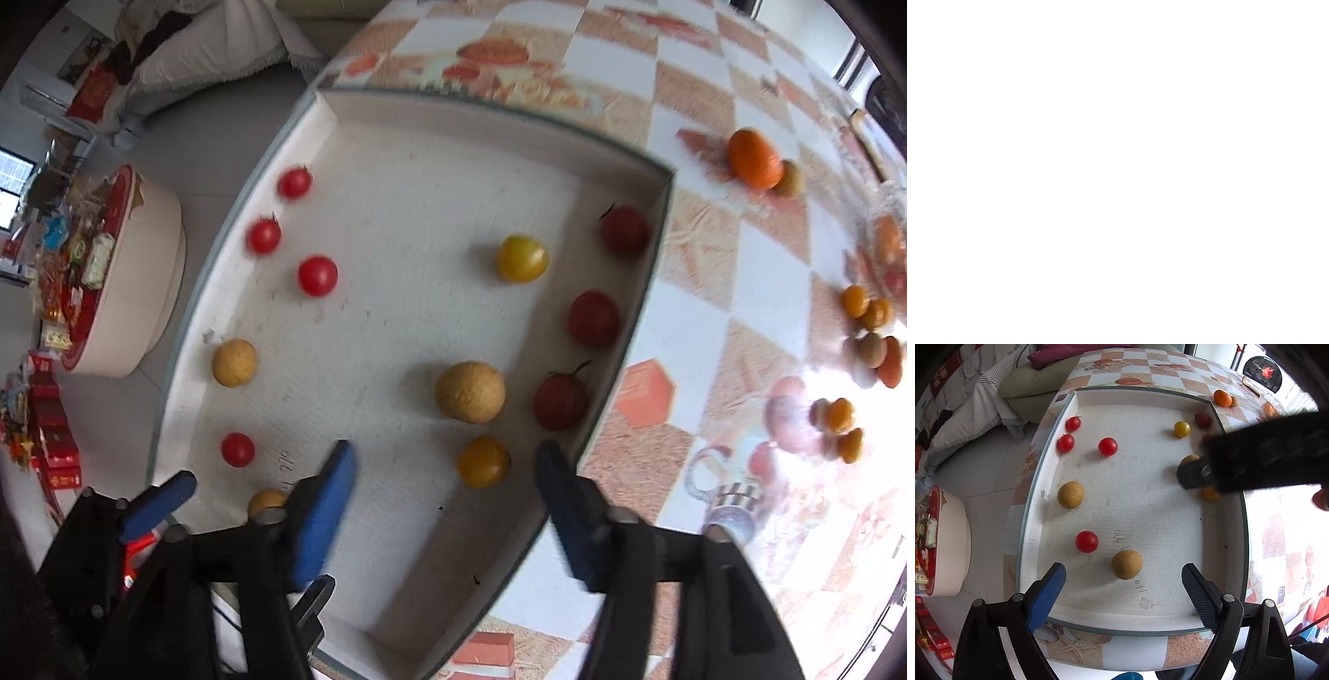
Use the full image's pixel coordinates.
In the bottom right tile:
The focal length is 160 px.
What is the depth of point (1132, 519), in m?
0.155
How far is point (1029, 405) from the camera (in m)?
0.616
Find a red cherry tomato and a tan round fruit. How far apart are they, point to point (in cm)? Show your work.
Red cherry tomato: at (1086, 542), depth ~ 13.5 cm
Tan round fruit: at (1126, 564), depth ~ 12.4 cm
Offset in the image plane ~ 3.8 cm
Depth offset = 13.5 - 12.4 = 1.1 cm
Total distance = sqrt(offset in the image plane**2 + depth offset**2) = sqrt(3.8**2 + 1.1**2) = 4.0 cm
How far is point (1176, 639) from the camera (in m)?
0.125
